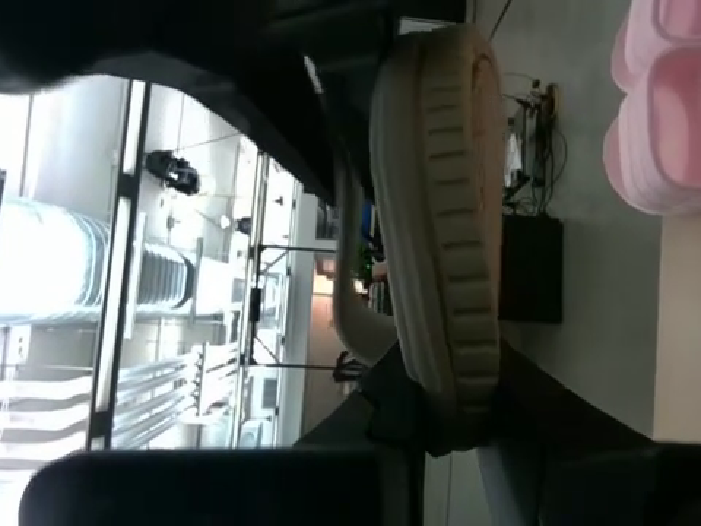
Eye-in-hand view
Camera distance of point (600, 193)? A rough figure will do.
Answer:
Around 2.2 m.
i need the depth for point (554, 336)
A rough figure will do.
Answer:
Around 2.6 m.
How far from the camera would you say point (22, 259) is? A rough figure will do.
Answer:
The depth is 2.3 m.
From this vantage point, how far off is point (622, 287)? A rough figure will do.
Answer:
2.0 m, roughly.
How far does the camera sit from point (598, 367)? A rough figure will do.
Answer:
Somewhere near 2.1 m.
